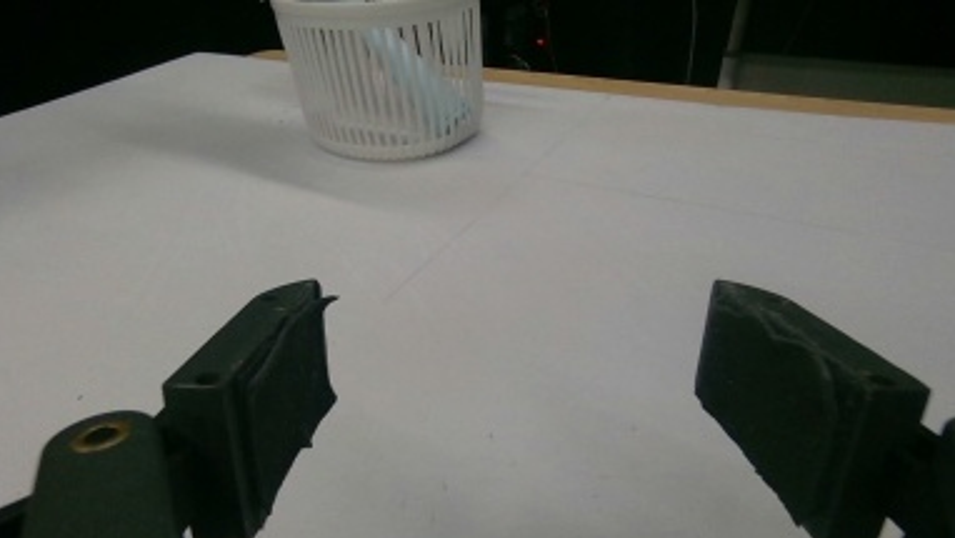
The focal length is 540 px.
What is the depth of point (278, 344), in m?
0.08
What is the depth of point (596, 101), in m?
0.40
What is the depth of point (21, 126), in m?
0.46
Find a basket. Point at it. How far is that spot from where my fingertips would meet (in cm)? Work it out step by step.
Where the fingertips would meet: pixel (511, 341), depth ≈ 11.2 cm
Basket: pixel (381, 78), depth ≈ 30.7 cm
Forward = object depth − fingertip depth = 30.7 − 11.2 = 19.5 cm
Right of the fingertips ≈ -5.8 cm
Down from the fingertips ≈ -13.5 cm
Distance = √(forward² + right² + down²) = √(19.5² + (-5.8)² + (-13.5)²) = 24.4 cm
